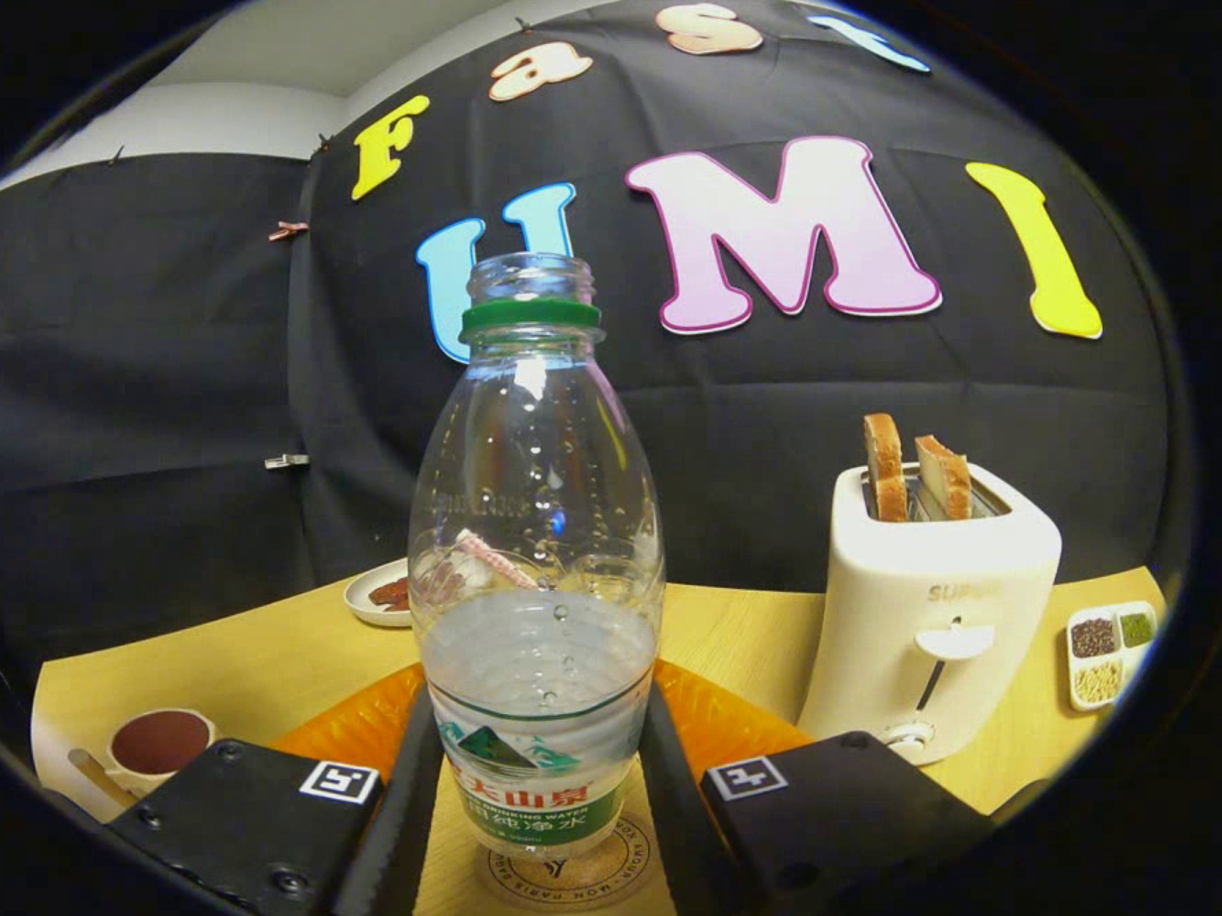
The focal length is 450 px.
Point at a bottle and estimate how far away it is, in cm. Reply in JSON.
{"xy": [534, 517], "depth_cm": 9.1}
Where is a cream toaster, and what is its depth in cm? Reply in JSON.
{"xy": [906, 647], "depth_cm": 12.7}
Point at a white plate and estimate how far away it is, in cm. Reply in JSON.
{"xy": [382, 574], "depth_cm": 61.9}
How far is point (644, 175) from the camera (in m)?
0.448
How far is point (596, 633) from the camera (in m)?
0.092
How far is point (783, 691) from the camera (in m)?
0.255
